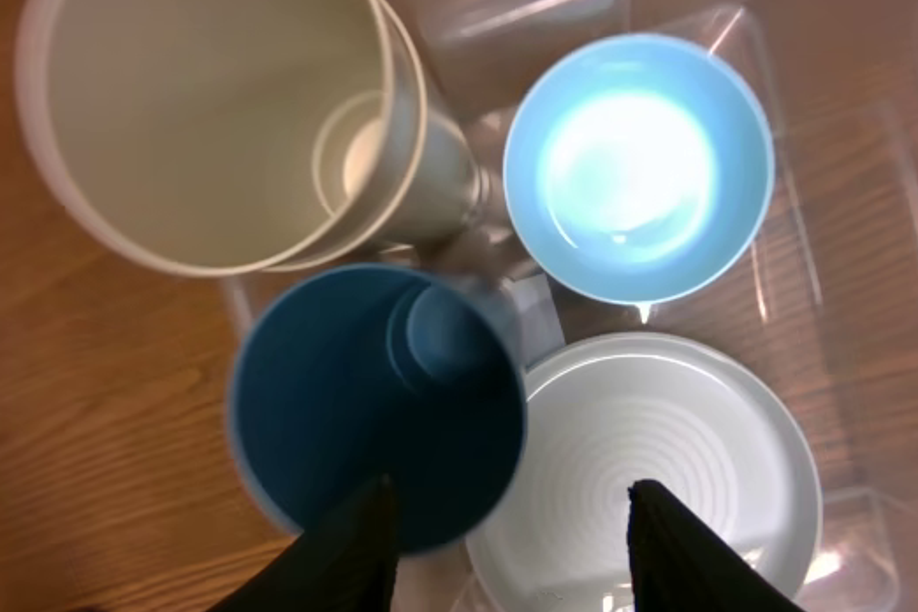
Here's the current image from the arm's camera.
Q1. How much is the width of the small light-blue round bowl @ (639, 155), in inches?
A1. Maybe 4.8 in.

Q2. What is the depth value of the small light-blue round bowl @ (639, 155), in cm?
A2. 28.8 cm or so.

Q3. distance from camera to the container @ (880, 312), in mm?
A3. 317 mm.

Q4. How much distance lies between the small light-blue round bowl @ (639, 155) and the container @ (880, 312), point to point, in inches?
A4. Somewhere around 6.5 in.

